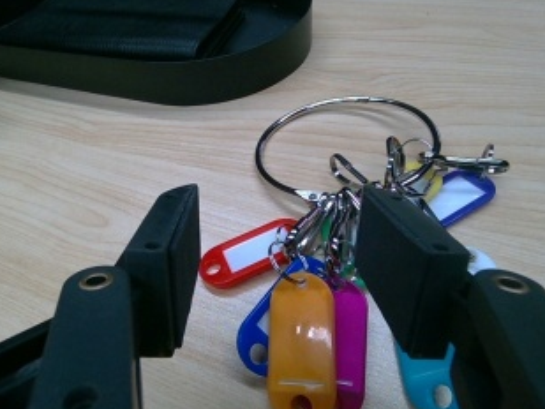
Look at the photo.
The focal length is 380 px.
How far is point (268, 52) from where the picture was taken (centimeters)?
Roughly 23.1 cm.

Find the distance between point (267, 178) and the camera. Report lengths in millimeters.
Roughly 186 mm.

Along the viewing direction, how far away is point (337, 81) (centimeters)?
Roughly 24.6 cm.

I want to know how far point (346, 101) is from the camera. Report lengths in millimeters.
Roughly 228 mm.

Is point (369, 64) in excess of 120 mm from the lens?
Yes.

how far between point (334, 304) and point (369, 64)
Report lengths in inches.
Roughly 7.3 in.

